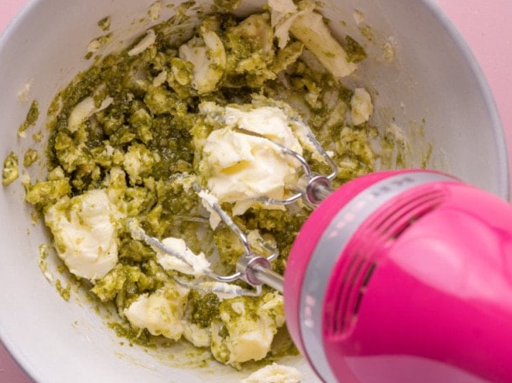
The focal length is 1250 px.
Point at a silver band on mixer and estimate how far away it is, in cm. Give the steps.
Position in the image: (333, 254)
Endpoints: (303, 348), (394, 174)
Span in pixels = sqrt((394 - 303)^2 + (348 - 174)^2) = 196 px
Actual span ≈ 7.7 cm
Distance from the camera = focal length * actual span / span in pixels = 1250 * 7.7 / 196 = 49.1 cm
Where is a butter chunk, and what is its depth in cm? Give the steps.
Position in the image: (251, 157)
Endpoints: (219, 201), (283, 111)
Span in pixels = sqrt((283 - 219)^2 + (201 - 111)^2) = 110 px
Actual span ≈ 5.4 cm
Distance from the camera = focal length * actual span / span in pixels = 1250 * 5.4 / 110 = 61.4 cm
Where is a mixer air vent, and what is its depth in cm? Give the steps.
Position in the image: (370, 253)
Endpoints: (324, 331), (421, 186)
Span in pixels = sqrt((421 - 324)^2 + (331 - 186)^2) = 174 px
Actual span ≈ 6.7 cm
Distance from the camera = focal length * actual span / span in pixels = 1250 * 6.7 / 174 = 48.1 cm
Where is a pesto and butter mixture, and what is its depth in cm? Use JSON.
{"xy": [212, 146], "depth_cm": 62.1}
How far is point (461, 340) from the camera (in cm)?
45.6
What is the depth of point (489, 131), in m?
0.562
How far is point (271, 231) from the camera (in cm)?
63.6
